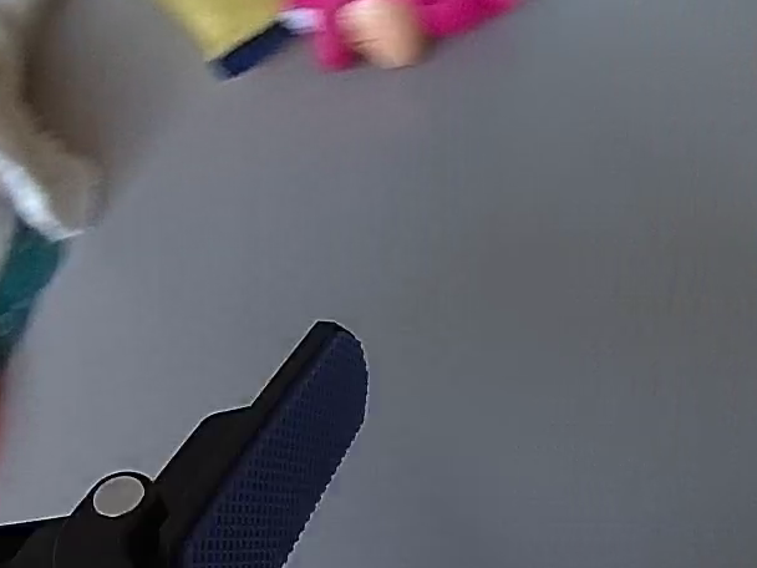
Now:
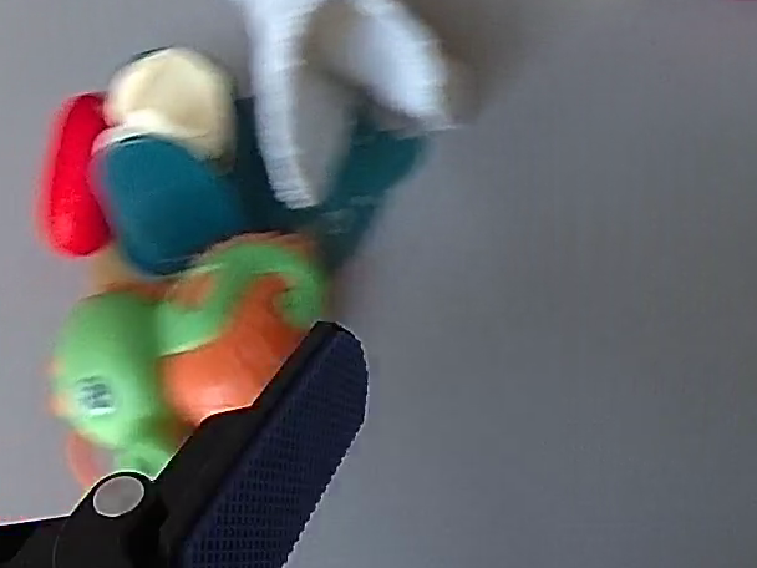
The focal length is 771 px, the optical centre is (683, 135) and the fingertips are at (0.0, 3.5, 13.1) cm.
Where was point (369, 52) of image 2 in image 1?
out of view
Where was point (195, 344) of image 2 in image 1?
out of view
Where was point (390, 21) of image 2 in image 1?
out of view
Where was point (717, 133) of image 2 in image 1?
[284, 224]
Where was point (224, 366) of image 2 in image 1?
out of view
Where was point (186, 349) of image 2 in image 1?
out of view
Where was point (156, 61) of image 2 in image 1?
out of view
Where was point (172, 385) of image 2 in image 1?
out of view
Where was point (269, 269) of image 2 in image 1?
out of view
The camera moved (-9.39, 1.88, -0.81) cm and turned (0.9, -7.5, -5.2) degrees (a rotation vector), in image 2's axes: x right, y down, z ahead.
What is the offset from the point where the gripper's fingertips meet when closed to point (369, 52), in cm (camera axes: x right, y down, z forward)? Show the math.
Same point in image 1: out of view, so can't triangulate
Depth by eye ≈ 18.4 cm
Right of the camera ≈ -8.0 cm
Down from the camera ≈ -2.1 cm
From the fingertips = (right, down, depth) - fingertips = (-8.0, -2.1, 18.4) - (0.0, 3.5, 13.1) = (-8.0, -5.6, 5.3) cm
If I closed now, would that point be between the fingertips? no
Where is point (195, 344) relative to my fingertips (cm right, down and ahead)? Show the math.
Same point in image 1: out of view, so can't triangulate
Depth by eye ≈ 14.0 cm
Right of the camera ≈ -10.7 cm
Down from the camera ≈ 4.6 cm
From the fingertips = (right, down, depth) - fingertips = (-10.7, 4.6, 14.0) - (0.0, 3.5, 13.1) = (-10.7, 1.1, 0.9) cm
If I closed now, would that point be between the fingertips? no
